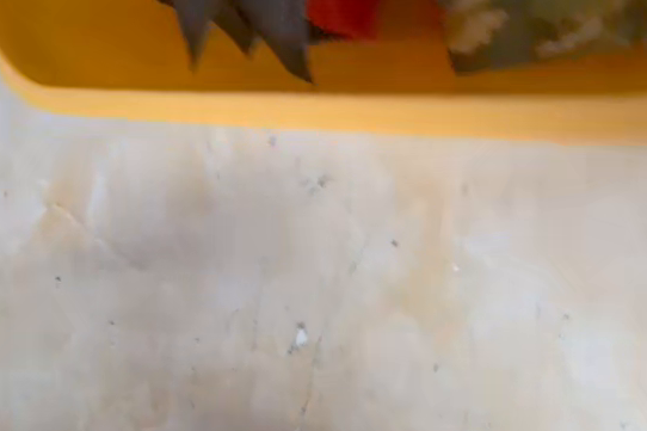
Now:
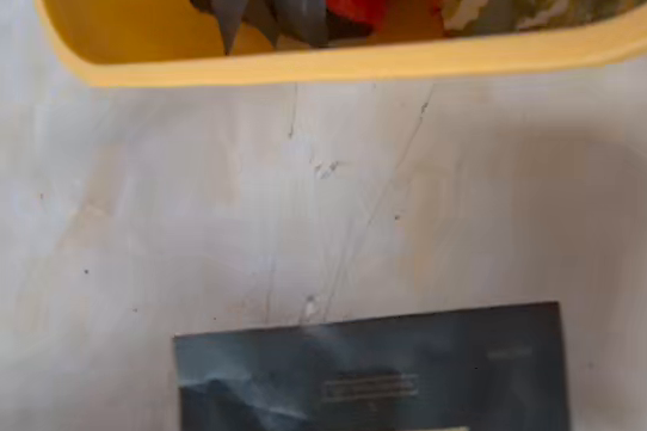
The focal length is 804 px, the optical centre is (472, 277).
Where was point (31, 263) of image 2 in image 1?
[0, 265]
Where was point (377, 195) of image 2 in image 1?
[373, 217]
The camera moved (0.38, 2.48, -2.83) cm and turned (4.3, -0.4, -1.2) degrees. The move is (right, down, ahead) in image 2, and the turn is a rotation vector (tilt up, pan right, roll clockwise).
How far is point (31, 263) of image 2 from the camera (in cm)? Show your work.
In image 1: (0, 265)
Lens distortion: small
With the camera's turn undone = (0, 265) rotated by (-4.3, 0.4, 1.2) degrees = (7, 316)
Shift in y = 316 − 263 = 53 px
Pixels from centre = 316 − 277 = 39 px
Depth = (focal length × move down − pixels from centre × move ahead) ÷ shift = (804 × 2.48 − 39 × (-2.83)) ÷ 53 = (1993.92 − (-110.37)) ÷ 53 = 2104.29 ÷ 53 = 39.7 cm
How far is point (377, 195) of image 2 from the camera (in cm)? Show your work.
In image 1: (373, 217)
Lens distortion: small
With the camera's turn undone = (373, 217) rotated by (-4.3, 0.4, 1.2) degrees = (380, 275)
Shift in y = 275 − 195 = 80 px
Pixels from centre = 275 − 277 = -2 px
Depth = (focal length × move down − pixels from centre × move ahead) ÷ shift = (804 × 2.48 − (-2) × (-2.83)) ÷ 80 = (1993.92 − 5.66) ÷ 80 = 1988.26 ÷ 80 = 24.9 cm
